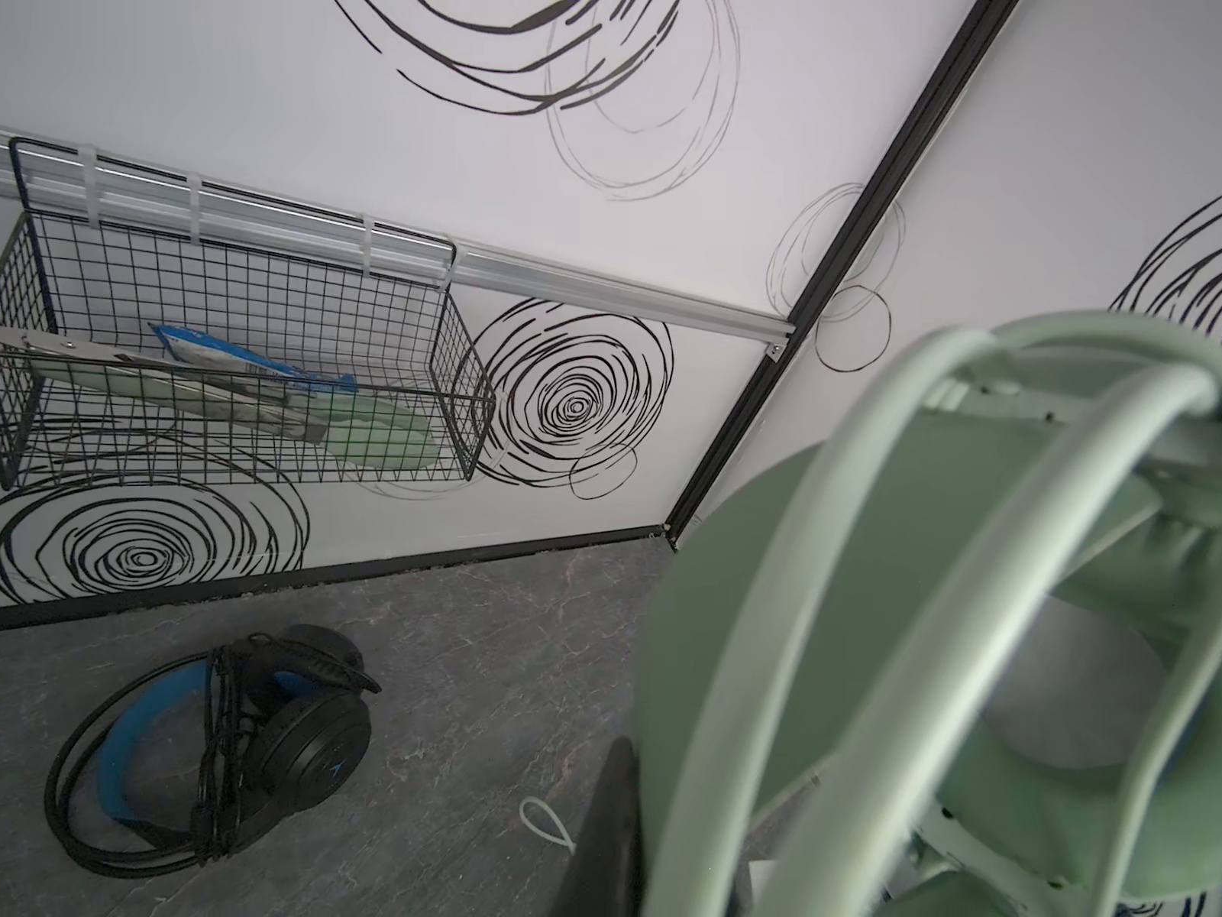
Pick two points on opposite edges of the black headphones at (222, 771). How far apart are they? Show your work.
True span: about 18.3 cm
Opposite edges: (165, 665), (258, 838)
Span in the image = sqrt((258 - 165)^2 + (838 - 665)^2) = 196 px
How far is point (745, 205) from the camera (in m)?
0.621
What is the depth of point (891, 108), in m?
0.629
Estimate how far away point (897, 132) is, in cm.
65.8
